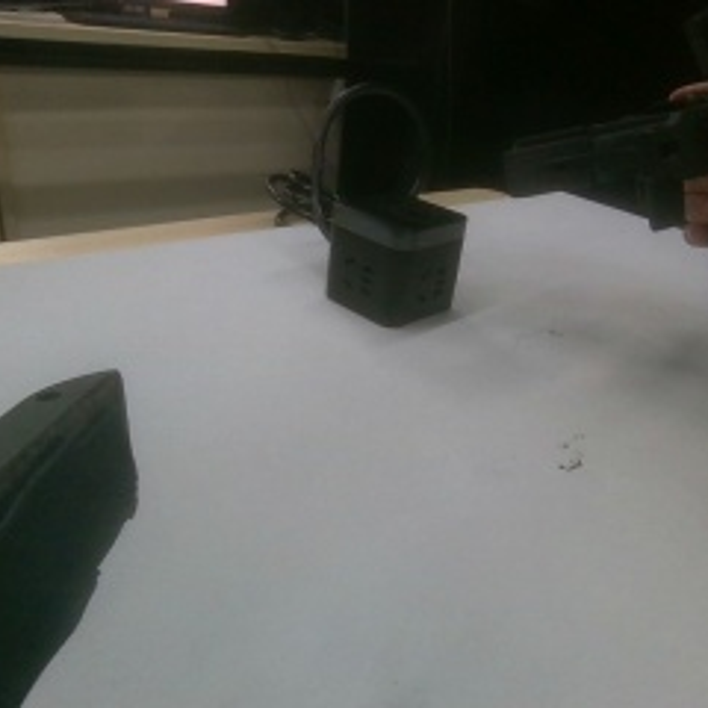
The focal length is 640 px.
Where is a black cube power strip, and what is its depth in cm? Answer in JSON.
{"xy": [396, 252], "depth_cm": 33.8}
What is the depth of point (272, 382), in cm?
29.4
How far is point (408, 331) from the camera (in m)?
0.356
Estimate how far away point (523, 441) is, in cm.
27.4
